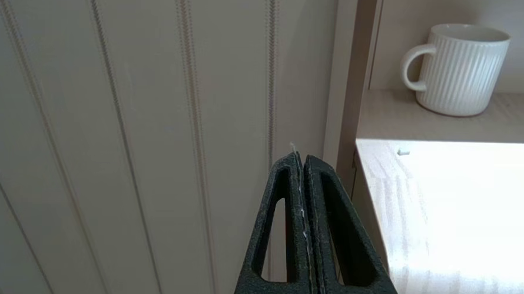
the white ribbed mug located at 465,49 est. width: 115 mm
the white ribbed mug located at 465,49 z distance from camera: 463 mm
